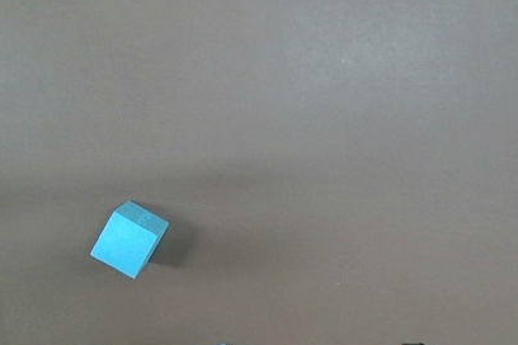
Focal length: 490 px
The light-blue cube @ (x=130, y=237) is at a depth of 22.2 inches.
The physical width of the light-blue cube @ (x=130, y=237) comes out to 2.5 inches.
